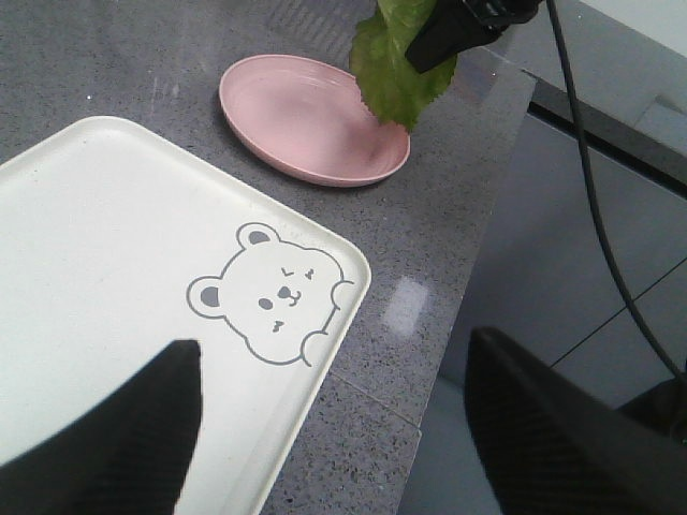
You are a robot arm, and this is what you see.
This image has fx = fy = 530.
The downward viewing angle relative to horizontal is 45°.
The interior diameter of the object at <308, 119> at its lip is 183 mm.
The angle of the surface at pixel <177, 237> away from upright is 89°.
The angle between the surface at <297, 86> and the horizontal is 15°.
